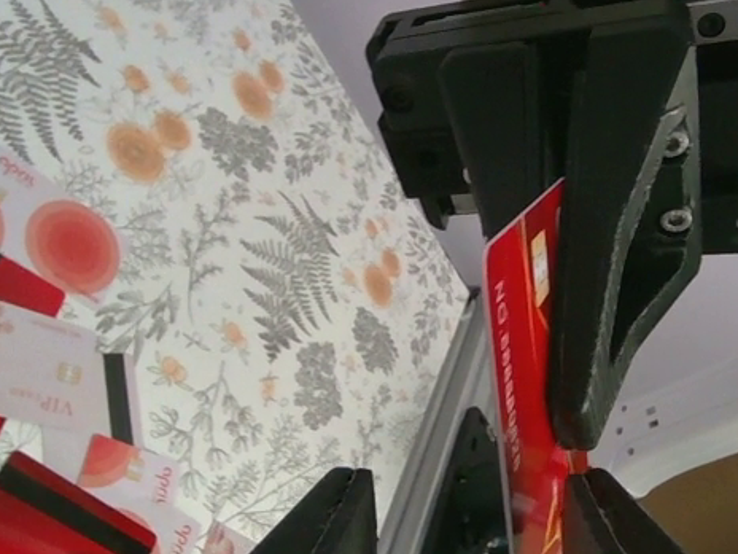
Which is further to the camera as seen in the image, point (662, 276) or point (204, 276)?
point (204, 276)

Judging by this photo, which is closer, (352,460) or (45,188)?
(45,188)

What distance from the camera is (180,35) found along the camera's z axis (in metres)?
0.53

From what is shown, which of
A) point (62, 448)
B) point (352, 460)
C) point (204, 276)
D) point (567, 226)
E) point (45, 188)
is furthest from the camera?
point (352, 460)

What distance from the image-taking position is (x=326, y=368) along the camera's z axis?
53.7 cm

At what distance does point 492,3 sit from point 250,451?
0.36 m

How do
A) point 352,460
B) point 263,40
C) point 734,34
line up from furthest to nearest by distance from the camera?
point 263,40 → point 352,460 → point 734,34

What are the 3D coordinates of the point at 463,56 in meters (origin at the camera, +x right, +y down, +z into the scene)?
(0.020, -0.046, 0.141)

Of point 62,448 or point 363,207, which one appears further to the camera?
point 363,207

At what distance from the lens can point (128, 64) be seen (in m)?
0.48

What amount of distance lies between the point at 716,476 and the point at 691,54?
3.050 feet

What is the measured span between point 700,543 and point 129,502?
34.53 inches

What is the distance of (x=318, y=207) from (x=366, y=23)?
24.4cm

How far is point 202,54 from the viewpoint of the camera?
542 millimetres

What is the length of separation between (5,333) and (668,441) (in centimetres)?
40.2

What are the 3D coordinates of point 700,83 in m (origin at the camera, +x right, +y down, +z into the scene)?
(0.076, -0.044, 0.147)

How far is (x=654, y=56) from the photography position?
12.3 centimetres

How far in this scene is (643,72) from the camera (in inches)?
4.85

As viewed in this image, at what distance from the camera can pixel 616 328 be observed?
0.13 m

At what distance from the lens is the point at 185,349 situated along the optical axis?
0.44 metres

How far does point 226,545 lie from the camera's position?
0.41m

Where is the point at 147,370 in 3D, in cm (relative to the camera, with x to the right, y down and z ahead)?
(-12.4, 5.2, 41.1)

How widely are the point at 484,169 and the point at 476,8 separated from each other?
49mm
